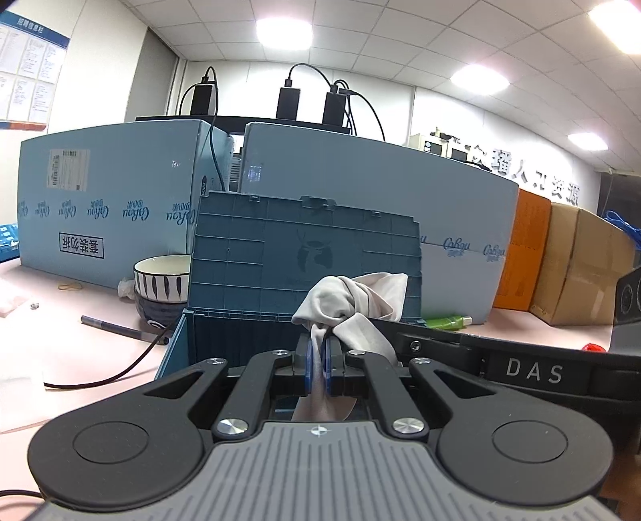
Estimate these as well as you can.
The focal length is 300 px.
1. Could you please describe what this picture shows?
A black gripper holds a crumpled grey-white cloth in front of an open dark blue storage crate on a table, with striped bowls, large light-blue boxes and other cartons behind it.
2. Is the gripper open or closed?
The gripper is closed on the cloth.
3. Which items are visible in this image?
Gripper, cloth, blue crate, striped bowls, cardboard boxes, cables, ceiling lights.
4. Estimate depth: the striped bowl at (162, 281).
Estimated at 11.7 in.
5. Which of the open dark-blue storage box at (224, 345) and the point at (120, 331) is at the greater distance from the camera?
The point at (120, 331), by depth.
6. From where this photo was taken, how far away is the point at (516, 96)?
Maybe 103.4 in.
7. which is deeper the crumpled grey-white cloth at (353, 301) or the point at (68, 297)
That would be the point at (68, 297).
